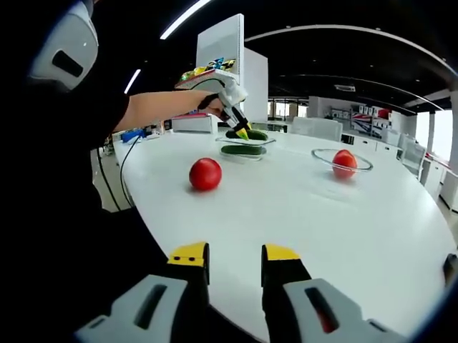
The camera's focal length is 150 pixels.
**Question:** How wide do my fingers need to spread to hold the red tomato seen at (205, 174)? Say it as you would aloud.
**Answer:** Seven centimetres.

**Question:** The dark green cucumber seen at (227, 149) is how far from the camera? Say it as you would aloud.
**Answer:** Fifty-four centimetres.

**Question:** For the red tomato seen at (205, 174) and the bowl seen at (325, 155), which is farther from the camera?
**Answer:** The bowl.

